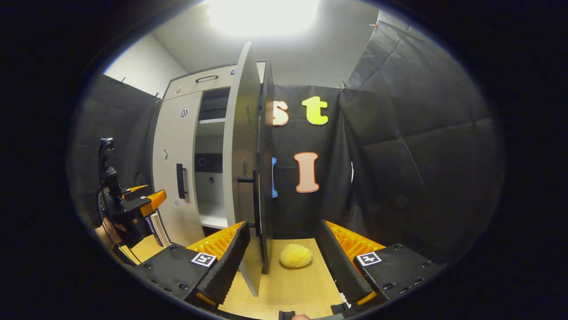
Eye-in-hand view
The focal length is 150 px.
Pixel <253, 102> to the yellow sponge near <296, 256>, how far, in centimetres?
75.1 centimetres.
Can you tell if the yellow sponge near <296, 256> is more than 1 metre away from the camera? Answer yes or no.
No.
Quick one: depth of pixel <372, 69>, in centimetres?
43.9 centimetres.
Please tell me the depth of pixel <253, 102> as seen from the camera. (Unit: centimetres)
32.8 centimetres.
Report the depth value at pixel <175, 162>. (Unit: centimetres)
36.8 centimetres.
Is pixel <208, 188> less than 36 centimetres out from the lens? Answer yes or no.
No.
